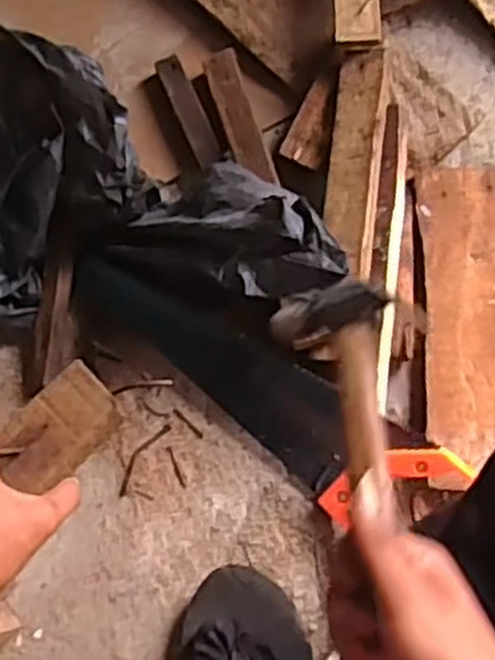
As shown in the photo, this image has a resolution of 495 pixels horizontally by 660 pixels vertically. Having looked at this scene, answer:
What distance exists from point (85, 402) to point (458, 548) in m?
0.263

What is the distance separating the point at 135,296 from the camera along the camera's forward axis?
2.504 ft

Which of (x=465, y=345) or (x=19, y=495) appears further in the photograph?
(x=465, y=345)

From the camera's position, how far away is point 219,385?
0.765 meters

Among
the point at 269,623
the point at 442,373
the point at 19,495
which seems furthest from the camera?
the point at 442,373

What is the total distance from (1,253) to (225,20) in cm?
34.4

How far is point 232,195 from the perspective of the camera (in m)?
0.687

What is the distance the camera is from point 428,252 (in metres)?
0.798

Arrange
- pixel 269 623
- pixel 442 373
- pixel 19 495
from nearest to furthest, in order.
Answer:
pixel 19 495
pixel 269 623
pixel 442 373

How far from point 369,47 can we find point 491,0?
6.49 inches

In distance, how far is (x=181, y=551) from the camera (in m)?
0.746

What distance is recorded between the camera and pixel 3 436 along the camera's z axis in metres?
0.523

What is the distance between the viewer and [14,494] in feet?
1.644

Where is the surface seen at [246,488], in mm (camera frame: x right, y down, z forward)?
(-1, 143, 761)

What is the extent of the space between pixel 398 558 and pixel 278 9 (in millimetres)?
617

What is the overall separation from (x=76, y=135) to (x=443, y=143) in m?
0.363

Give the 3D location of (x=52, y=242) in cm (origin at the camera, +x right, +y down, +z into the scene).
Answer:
(-18.7, -8.5, 79.3)

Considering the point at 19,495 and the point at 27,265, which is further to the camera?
the point at 27,265

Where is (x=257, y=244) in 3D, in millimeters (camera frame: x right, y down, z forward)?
(8, -66, 635)

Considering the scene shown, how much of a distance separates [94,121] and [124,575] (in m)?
0.398

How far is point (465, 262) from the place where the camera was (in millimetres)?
805

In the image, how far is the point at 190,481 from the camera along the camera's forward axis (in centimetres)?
76.3

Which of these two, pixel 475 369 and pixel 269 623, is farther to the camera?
pixel 475 369
